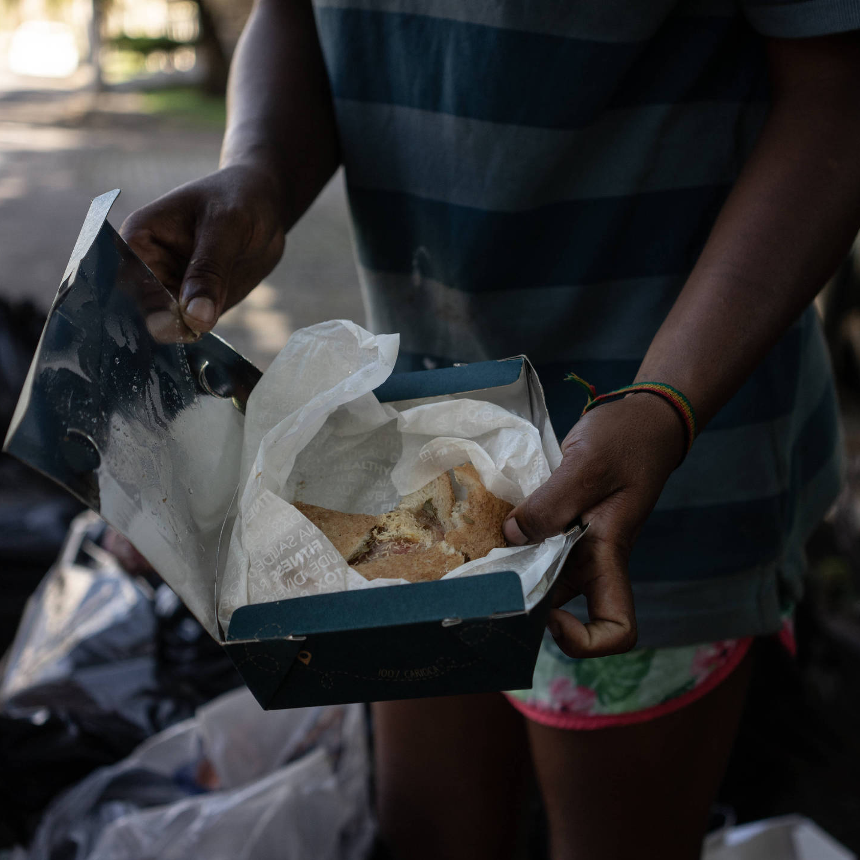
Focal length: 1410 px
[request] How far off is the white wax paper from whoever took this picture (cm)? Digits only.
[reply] 76.8
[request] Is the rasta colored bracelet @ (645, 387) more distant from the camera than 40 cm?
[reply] Yes.
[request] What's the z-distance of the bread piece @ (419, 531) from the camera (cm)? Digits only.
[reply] 73.8
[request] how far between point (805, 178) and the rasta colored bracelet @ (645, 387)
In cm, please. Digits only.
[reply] 14.1
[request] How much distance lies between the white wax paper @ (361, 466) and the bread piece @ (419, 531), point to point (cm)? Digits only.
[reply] 5.6
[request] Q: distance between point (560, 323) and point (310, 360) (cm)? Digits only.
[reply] 14.2
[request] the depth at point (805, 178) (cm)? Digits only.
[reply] 71.8
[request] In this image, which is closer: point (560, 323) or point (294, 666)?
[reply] point (294, 666)
